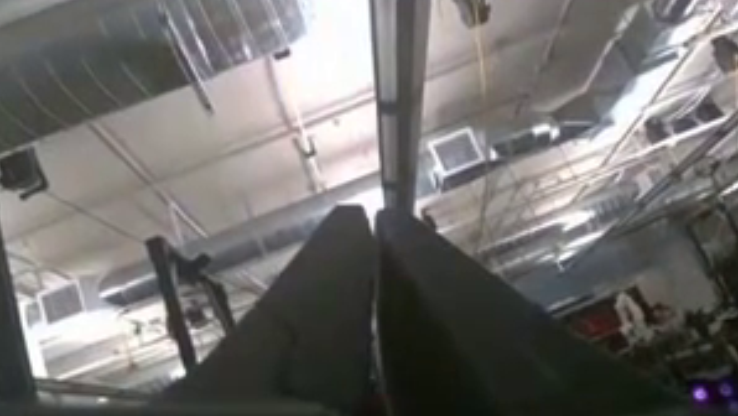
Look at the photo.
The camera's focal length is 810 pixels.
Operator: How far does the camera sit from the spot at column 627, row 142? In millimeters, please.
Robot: It's about 5464 mm away.
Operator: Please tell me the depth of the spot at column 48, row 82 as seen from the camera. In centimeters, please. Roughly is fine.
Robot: The camera is 248 cm from the spot at column 48, row 82.
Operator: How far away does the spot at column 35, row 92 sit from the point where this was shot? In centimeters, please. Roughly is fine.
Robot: It's 249 cm away.
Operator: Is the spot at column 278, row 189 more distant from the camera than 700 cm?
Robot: no
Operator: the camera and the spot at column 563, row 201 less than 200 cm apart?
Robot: no
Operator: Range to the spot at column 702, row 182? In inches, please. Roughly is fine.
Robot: Roughly 215 in from the viewpoint.
